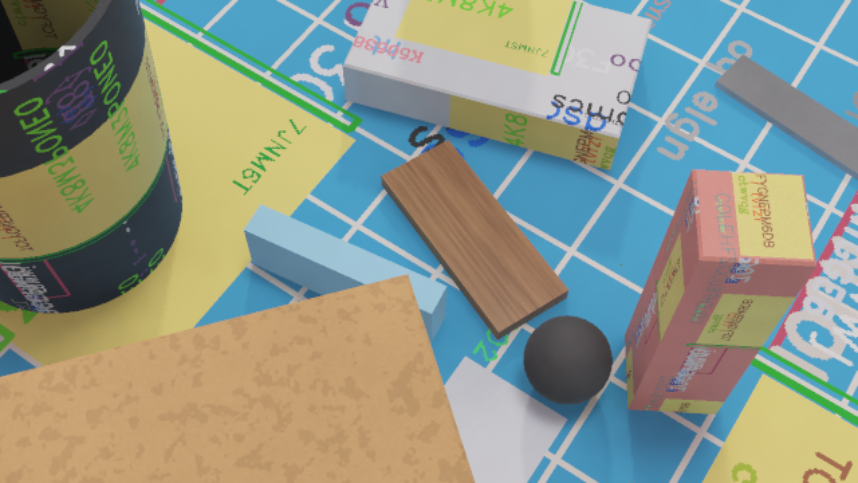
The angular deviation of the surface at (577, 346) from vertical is 82°.
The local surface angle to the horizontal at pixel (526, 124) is 90°.
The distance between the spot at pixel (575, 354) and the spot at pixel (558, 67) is 4 inches.
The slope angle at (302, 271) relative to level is 90°.
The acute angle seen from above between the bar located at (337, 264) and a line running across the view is 26°.
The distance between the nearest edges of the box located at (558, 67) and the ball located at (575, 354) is 3 inches.
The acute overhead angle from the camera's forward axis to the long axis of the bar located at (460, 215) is 35°.
